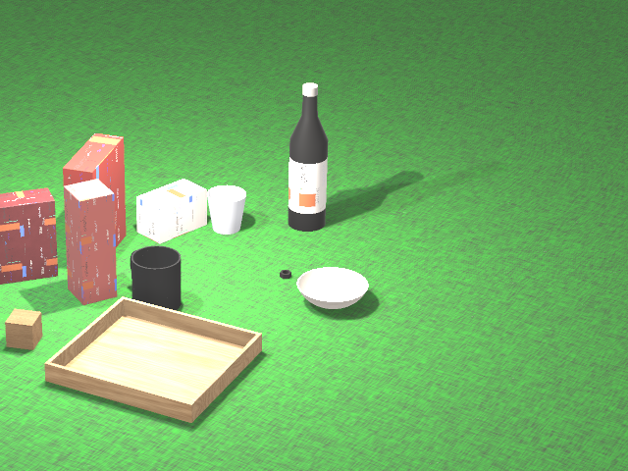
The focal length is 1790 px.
the spot at pixel column 63, row 165 rearward offset from the box at column 90, row 241 - 2 feet
measured depth of the mug at column 157, row 276 - 11 feet
the cube at column 24, row 329 depth - 10 feet
the spot at pixel column 202, row 372 depth (from camera) - 10 feet
the spot at pixel column 68, row 355 range from camera - 10 feet
estimated depth of the spot at pixel column 115, row 373 - 10 feet
the spot at pixel column 399, row 13 depth - 15 feet
camera depth of the spot at pixel column 478, row 297 - 11 feet
